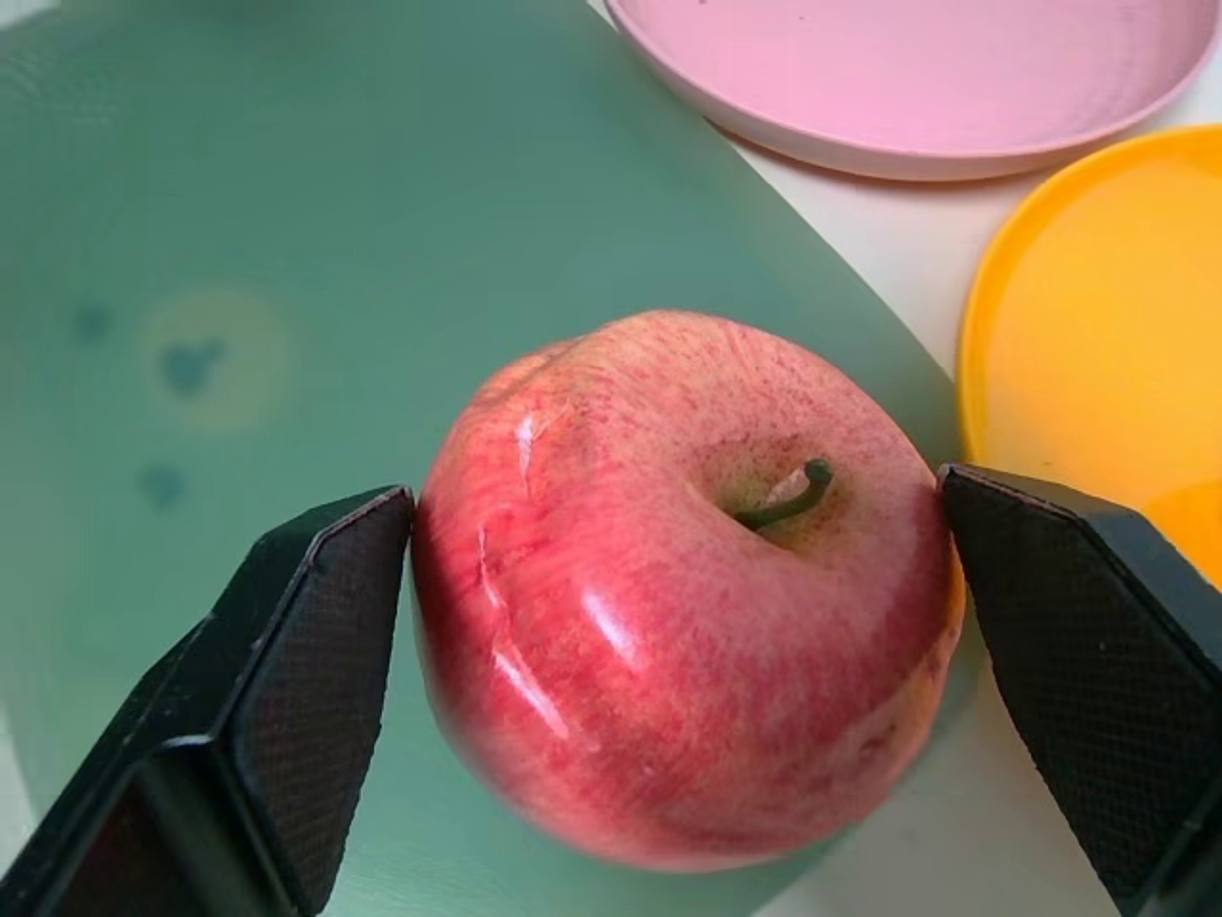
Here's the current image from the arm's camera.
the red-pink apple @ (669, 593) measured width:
0.066 meters
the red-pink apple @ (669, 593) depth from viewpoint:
0.078 meters
